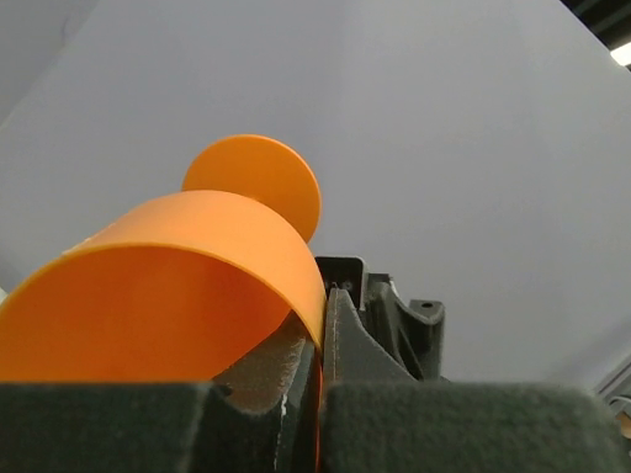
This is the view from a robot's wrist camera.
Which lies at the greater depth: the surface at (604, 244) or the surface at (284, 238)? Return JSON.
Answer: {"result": "surface at (604, 244)"}
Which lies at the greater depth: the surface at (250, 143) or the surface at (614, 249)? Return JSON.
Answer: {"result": "surface at (614, 249)"}
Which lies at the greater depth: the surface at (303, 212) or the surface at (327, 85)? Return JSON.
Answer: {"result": "surface at (327, 85)"}
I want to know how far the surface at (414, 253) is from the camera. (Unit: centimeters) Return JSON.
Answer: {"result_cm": 77.2}
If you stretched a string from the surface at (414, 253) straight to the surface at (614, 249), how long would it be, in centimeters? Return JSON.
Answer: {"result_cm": 31.3}
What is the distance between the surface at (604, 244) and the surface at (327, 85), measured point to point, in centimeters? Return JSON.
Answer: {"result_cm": 50.2}
